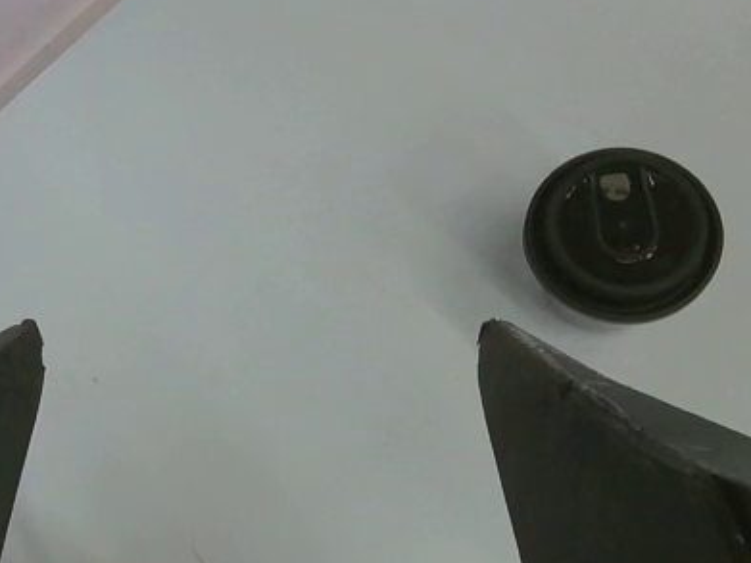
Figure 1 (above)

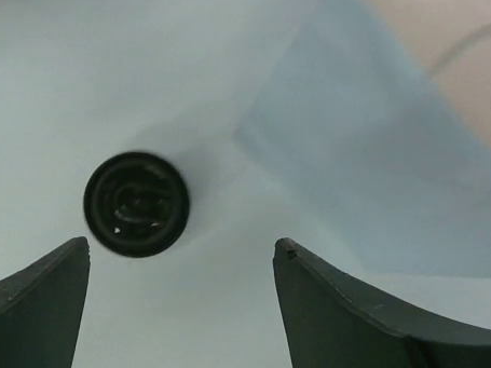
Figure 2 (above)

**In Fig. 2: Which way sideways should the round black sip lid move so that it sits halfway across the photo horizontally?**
right

